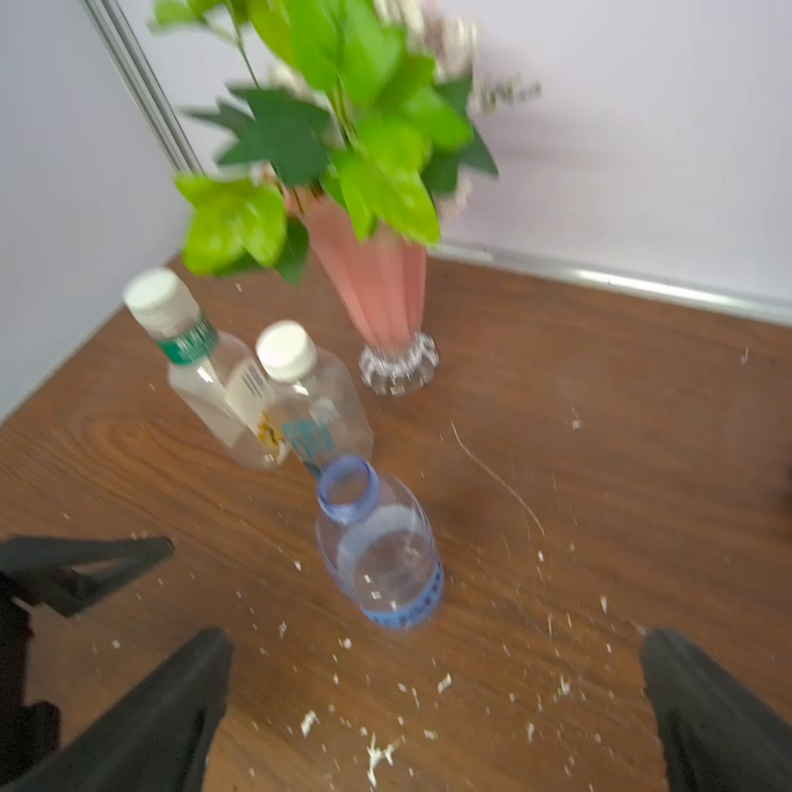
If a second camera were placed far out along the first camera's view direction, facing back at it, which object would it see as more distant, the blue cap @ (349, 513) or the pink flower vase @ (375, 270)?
the blue cap
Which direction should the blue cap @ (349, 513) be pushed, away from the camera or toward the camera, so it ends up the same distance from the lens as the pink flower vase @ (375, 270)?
away from the camera
